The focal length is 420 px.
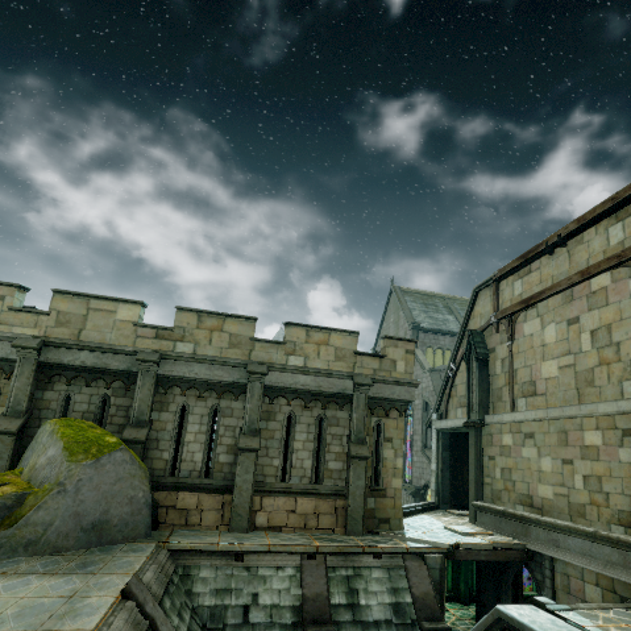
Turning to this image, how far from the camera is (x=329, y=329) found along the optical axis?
1460cm

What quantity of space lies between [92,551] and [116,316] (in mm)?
6689

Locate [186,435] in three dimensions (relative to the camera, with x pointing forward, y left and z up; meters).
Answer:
(12.94, 3.91, -3.72)

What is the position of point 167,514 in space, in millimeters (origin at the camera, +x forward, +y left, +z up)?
(11981, 4197, -5746)

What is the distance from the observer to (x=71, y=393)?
41.8 ft

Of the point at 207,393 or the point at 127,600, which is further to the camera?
the point at 207,393

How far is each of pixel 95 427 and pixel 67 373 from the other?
7.19 feet

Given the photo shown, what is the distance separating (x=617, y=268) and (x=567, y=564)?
8404 mm

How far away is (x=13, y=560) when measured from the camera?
8.41 meters

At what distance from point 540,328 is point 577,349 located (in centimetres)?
195

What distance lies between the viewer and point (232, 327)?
1402 cm

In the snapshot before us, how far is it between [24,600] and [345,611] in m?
6.98

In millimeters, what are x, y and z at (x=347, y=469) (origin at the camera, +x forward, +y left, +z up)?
(13416, -1057, -5096)

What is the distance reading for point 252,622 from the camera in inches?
372

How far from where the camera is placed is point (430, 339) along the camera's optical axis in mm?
39419

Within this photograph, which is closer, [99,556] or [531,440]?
[99,556]

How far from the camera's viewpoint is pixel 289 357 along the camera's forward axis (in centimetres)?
1406

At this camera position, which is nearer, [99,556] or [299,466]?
[99,556]

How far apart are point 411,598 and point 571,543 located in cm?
472

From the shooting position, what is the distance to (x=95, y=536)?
9809 millimetres

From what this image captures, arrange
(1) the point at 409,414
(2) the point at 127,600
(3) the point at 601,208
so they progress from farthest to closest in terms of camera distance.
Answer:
1. (1) the point at 409,414
2. (3) the point at 601,208
3. (2) the point at 127,600

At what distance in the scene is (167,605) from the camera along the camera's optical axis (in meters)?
8.12

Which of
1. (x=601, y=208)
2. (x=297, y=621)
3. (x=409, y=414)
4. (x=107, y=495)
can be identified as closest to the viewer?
(x=297, y=621)
